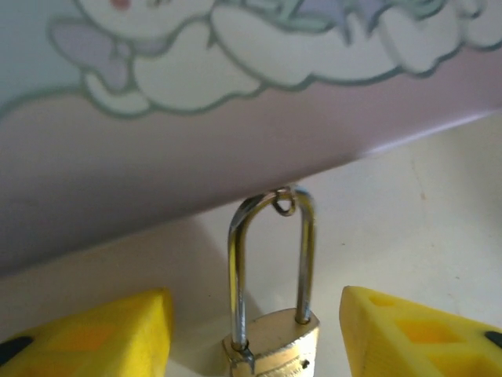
What's the sideways correction so the jaws line up with the pale-blue cartoon tin seen at (235, 118) (millimetres)? -> left: 3 mm
What's the sideways correction so the jaws line up with the small brass padlock seen at (274, 351) (millimetres)? -> right: 5 mm
What distance separates the small brass padlock seen at (274, 351) from the camera (millimetres)? -> about 87 mm
In the gripper frame, how far must I translate up or down so I'm aligned with the pale-blue cartoon tin seen at (235, 118) (millimetres)? -> up: 64 mm
Find the depth of the pale-blue cartoon tin seen at (235, 118). Report lengths in millimetres. -> about 35 mm
